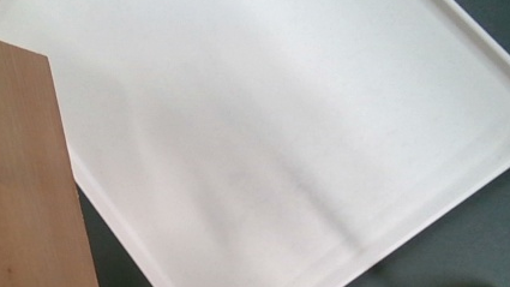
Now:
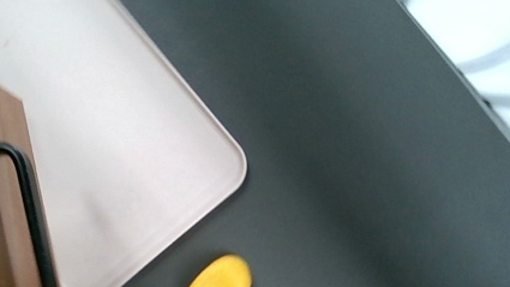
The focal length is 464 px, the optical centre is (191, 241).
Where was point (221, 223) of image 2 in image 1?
[472, 230]
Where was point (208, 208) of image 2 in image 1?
[445, 201]
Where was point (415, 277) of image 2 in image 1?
out of view
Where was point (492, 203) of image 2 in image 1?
out of view
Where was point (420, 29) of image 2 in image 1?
out of view
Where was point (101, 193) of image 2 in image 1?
[248, 178]
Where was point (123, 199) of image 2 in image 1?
[284, 187]
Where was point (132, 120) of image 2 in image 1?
[300, 47]
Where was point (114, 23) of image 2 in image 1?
out of view
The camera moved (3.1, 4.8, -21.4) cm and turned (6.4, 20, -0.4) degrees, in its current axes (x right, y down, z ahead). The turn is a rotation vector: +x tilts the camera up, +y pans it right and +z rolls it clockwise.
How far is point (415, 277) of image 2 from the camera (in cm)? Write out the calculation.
Match in image 1: out of view, so can't triangulate
Depth ≈ 50.9 cm
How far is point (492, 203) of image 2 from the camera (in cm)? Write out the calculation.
Match in image 1: out of view, so can't triangulate
Depth ≈ 49.7 cm
